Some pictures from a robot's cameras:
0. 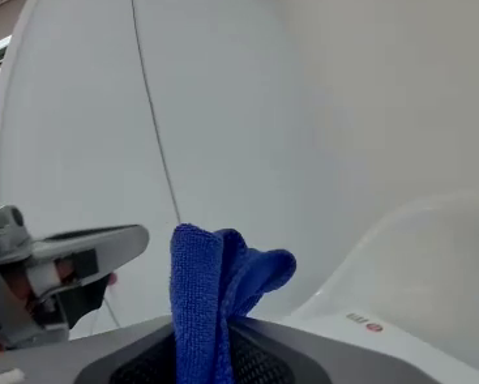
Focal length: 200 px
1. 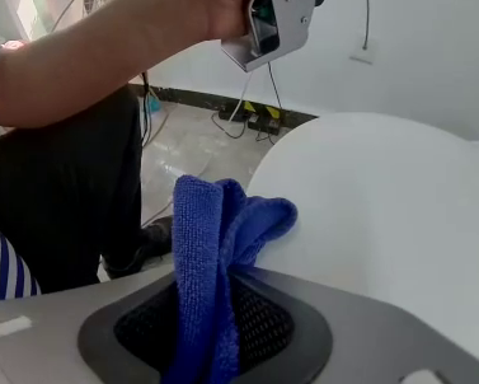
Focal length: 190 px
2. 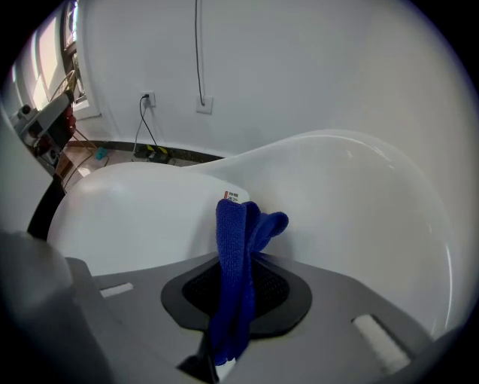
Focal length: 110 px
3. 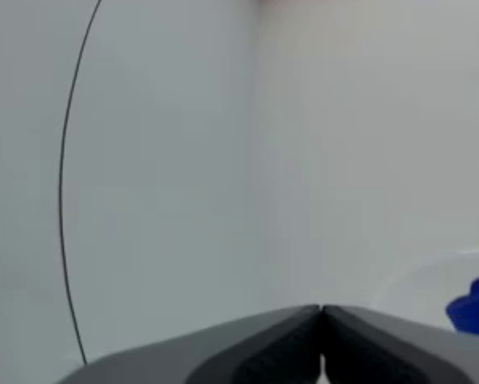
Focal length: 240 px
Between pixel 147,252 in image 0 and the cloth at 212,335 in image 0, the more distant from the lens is pixel 147,252 in image 0.
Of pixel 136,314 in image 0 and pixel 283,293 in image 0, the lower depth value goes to pixel 136,314 in image 0.
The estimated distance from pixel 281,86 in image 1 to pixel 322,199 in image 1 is 72.3 cm.
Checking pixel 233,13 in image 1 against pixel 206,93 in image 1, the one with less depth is pixel 233,13 in image 1.
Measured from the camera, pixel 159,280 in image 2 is 4.6 cm away.
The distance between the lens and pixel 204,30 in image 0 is 80.3 cm.
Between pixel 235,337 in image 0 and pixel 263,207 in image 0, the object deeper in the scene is pixel 263,207 in image 0.
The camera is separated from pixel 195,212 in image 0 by 72.1 cm.
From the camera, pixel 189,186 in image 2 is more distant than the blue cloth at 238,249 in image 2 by 8.6 cm.
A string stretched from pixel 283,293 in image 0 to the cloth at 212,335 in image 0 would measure 83.1 cm.
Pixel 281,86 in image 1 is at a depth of 72.3 cm.
